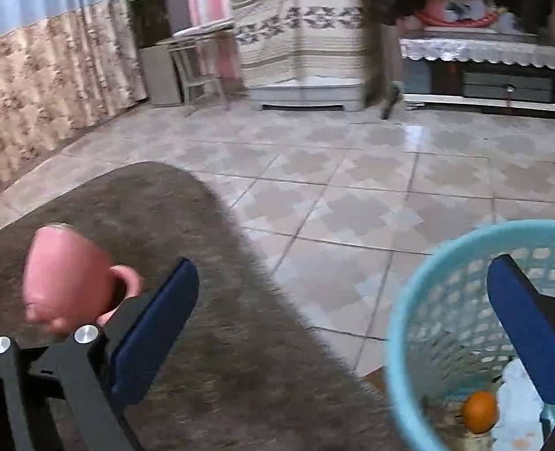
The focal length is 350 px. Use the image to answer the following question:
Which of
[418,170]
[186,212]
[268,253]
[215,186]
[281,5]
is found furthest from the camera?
[281,5]

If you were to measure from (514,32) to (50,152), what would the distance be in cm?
318.3

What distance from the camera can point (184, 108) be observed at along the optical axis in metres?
2.453

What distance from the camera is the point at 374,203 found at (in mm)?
1162

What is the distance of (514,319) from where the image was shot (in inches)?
3.22

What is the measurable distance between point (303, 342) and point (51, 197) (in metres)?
1.934

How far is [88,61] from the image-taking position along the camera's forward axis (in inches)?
87.68

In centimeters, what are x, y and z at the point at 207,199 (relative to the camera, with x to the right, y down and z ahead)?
(-8.4, -2.9, 42.1)

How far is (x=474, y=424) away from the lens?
27.5 centimetres

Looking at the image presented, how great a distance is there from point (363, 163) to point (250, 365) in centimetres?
127.3

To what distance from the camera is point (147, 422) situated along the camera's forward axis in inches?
7.19

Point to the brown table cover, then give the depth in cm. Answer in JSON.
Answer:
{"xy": [203, 398], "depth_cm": 19.4}

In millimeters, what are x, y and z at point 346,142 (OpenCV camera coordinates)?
(310, -379, 1563)

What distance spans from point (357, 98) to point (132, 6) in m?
1.974

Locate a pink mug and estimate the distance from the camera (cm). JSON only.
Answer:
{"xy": [65, 284], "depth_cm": 22.2}

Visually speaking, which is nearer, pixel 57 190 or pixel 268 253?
pixel 268 253

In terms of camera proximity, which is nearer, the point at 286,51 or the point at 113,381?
the point at 113,381

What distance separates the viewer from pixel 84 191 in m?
0.401

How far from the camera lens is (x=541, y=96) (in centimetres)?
136.2
